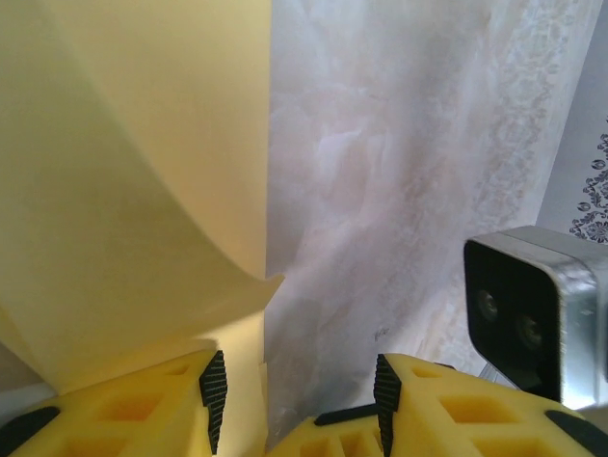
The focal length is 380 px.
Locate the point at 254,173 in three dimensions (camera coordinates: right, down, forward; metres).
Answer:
(-0.012, -0.013, 0.090)

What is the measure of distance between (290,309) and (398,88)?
83 millimetres

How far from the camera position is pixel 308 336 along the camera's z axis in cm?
13.0

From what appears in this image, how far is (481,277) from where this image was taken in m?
0.12

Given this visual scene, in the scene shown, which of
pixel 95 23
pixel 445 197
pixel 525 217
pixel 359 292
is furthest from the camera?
pixel 525 217

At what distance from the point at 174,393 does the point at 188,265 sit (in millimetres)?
26

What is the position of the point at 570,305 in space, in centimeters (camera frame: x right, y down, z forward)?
(6.2, 1.8, 8.8)

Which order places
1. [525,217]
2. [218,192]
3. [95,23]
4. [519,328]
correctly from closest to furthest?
[95,23] → [218,192] → [519,328] → [525,217]

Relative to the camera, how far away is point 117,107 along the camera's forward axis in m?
0.06

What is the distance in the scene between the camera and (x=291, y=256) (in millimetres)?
110

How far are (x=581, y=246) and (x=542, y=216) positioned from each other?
0.54 metres

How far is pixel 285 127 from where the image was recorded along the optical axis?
0.307 ft

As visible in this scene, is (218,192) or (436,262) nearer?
(218,192)

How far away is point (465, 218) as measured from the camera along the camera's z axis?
0.24m

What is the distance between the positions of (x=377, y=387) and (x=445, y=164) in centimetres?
12.8

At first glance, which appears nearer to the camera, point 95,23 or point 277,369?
point 95,23

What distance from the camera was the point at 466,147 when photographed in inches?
8.06

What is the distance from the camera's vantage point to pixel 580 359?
0.09 m

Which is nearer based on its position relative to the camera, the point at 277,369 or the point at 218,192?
the point at 218,192

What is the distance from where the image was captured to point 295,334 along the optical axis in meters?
0.12

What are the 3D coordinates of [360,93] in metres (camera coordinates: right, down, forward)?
(0.017, -0.041, 0.115)

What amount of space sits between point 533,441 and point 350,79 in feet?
0.31

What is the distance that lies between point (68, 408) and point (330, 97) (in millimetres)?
91
